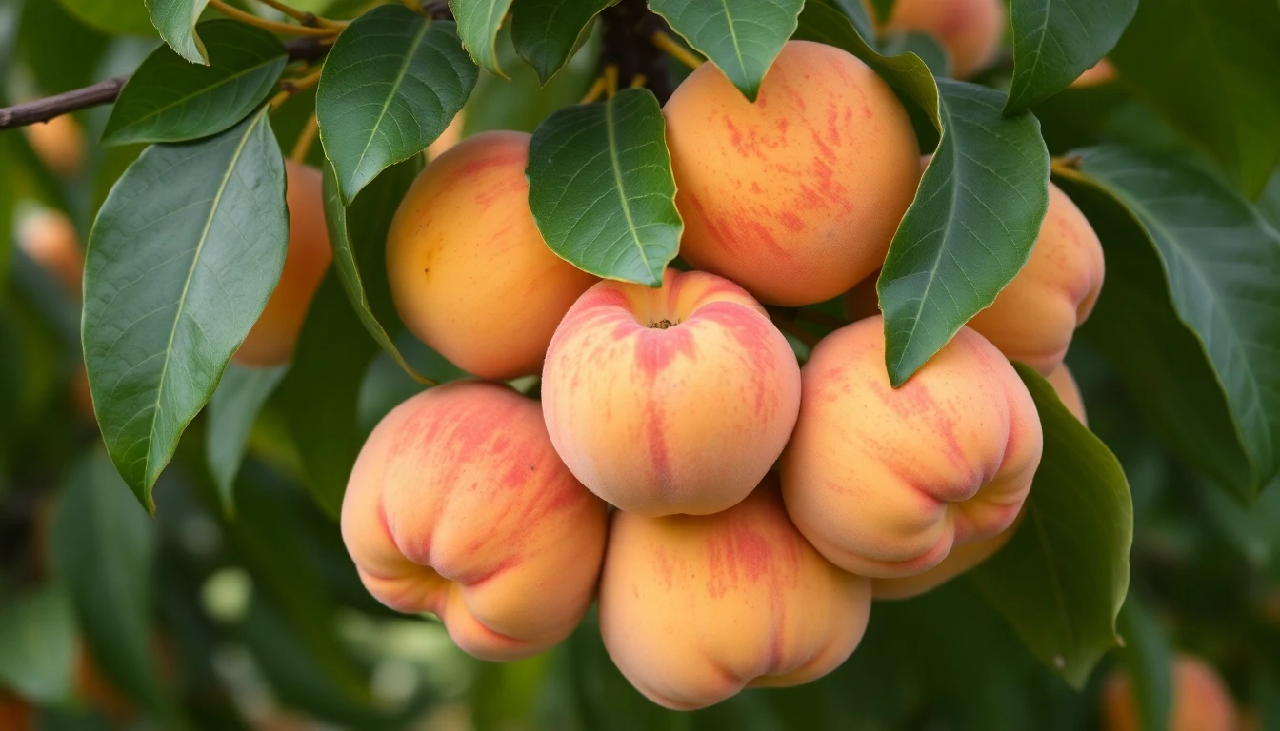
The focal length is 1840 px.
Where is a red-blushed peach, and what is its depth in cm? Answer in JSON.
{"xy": [475, 520], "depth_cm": 44.2}
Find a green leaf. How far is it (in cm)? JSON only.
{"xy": [177, 285], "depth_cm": 46.7}
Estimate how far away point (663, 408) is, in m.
0.404
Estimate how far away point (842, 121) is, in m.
0.438
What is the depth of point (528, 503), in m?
0.445
